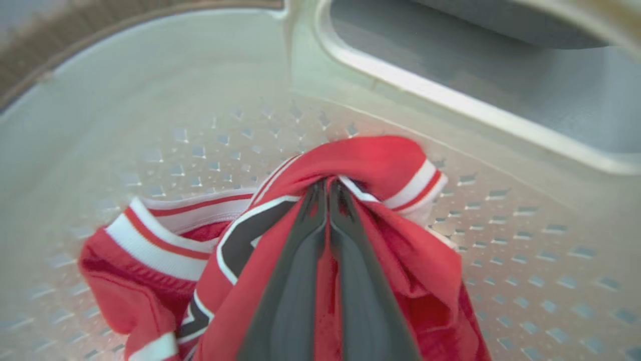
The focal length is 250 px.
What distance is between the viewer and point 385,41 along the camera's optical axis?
0.864 feet

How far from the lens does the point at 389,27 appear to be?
10.58 inches

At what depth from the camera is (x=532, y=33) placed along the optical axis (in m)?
0.192

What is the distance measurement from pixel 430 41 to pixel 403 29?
3.2cm

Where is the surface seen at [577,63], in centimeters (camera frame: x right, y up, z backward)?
(28.1, 12.0, -25.4)

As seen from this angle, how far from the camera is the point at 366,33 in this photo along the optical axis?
26.6 cm

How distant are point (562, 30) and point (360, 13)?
18.6 centimetres

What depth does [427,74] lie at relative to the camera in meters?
0.251

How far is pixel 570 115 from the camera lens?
0.235 m

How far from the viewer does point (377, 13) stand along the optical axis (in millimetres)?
276

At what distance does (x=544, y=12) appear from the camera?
0.166 m

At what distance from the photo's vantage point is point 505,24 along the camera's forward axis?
19.5cm

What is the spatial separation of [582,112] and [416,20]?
195 millimetres

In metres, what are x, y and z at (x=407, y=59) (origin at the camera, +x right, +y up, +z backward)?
(0.091, 0.118, -0.256)

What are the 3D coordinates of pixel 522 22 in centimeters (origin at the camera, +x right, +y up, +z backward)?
(15.9, 11.9, -18.6)
